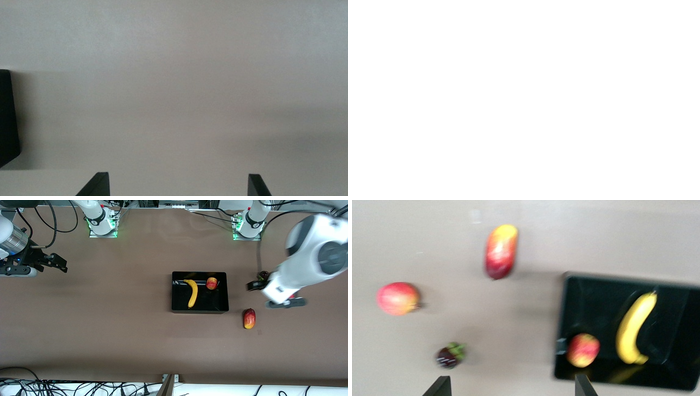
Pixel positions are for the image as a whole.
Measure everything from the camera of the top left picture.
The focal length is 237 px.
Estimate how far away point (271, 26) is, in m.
0.551
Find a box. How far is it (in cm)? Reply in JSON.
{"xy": [6, 117], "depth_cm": 54.6}
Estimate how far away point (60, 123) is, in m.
0.587
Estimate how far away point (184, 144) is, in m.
0.593
